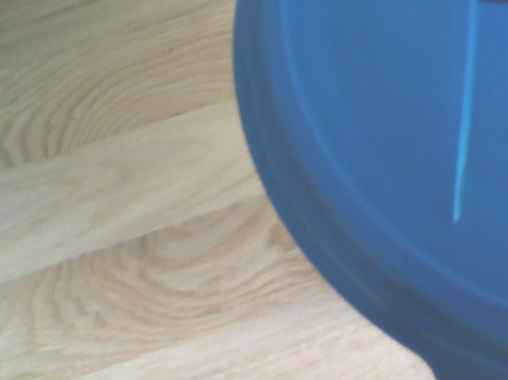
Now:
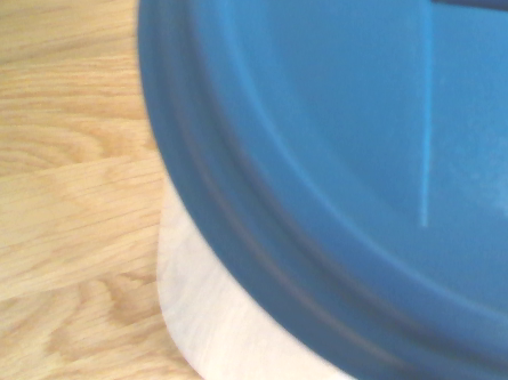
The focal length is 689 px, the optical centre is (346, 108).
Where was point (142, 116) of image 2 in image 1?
hidden
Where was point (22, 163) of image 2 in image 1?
[226, 92]
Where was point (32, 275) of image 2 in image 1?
[249, 183]
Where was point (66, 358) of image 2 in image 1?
[286, 249]
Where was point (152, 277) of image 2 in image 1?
hidden
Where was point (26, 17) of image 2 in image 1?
out of view
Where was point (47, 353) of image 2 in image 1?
[270, 245]
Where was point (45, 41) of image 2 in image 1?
out of view
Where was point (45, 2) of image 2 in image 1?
out of view
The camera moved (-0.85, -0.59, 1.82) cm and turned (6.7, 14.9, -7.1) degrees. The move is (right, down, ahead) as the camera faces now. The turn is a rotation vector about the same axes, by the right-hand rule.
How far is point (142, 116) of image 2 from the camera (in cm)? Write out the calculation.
Same point in image 1: hidden, so can't triangulate
Depth ≈ 32.0 cm
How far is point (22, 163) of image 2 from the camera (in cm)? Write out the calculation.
Same point in image 1: (226, 92)
Lens distortion: small
With the camera's turn undone = (226, 92) rotated by (-6.7, -14.9, 7.1) degrees = (26, 147)
Parallax in y = 147 − 163 = -16 px
Pixels from centre = 147 − 108 = 39 px
Depth = (focal length × move down − pixels from centre × move ahead) ÷ parallax = (689 × (-0.59) − 39 × 1.82) ÷ (-16) = (-406.51 − 70.98) ÷ (-16) = -477.49 ÷ (-16) = 29.8 cm
